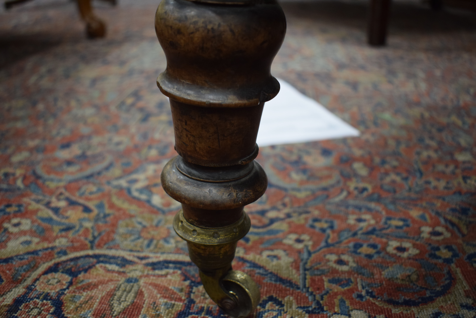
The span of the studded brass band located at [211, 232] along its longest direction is 5 centimetres.
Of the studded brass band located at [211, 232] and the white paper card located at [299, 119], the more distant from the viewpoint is the white paper card.
